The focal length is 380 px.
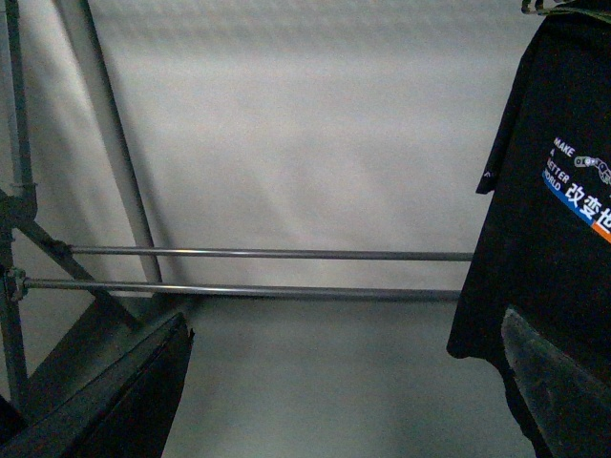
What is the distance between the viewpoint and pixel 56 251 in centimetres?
113.6

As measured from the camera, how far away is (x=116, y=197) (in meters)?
1.42

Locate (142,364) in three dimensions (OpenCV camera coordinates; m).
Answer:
(-0.033, 0.026, 0.076)

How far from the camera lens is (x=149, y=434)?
8.1 centimetres

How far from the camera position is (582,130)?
55.3cm

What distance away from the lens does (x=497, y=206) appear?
72.2 centimetres

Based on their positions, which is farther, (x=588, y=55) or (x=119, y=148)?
(x=119, y=148)

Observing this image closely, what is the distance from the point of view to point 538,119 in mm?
638

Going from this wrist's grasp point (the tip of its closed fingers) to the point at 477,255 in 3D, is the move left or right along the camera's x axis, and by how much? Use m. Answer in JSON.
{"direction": "right", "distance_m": 0.350}

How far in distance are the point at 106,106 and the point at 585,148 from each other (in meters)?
1.36

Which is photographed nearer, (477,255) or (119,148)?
(477,255)

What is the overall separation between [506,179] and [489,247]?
0.14 metres

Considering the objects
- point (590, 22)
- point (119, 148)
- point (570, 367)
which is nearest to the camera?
point (570, 367)

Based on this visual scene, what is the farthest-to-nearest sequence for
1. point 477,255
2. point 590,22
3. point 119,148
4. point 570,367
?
point 119,148, point 477,255, point 590,22, point 570,367

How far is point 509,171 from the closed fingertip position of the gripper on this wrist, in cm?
70.6

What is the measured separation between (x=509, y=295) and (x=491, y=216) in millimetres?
164

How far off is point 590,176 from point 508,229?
18.9 cm

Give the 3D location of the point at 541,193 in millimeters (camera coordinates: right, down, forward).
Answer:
(407, -70, 650)

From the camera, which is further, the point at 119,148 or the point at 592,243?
the point at 119,148

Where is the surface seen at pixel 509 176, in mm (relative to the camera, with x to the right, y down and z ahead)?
(372, -106, 692)

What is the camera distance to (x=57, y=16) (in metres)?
1.09

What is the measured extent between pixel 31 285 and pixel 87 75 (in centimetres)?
67.6

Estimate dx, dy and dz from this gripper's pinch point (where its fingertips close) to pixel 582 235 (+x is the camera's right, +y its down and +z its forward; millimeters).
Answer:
(419, -20, 479)

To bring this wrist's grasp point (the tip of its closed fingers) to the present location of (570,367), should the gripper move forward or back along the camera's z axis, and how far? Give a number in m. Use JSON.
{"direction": "back", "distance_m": 0.024}

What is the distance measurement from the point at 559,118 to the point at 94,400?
724 mm

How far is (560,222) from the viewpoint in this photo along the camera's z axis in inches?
24.28

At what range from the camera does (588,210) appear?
0.56 m
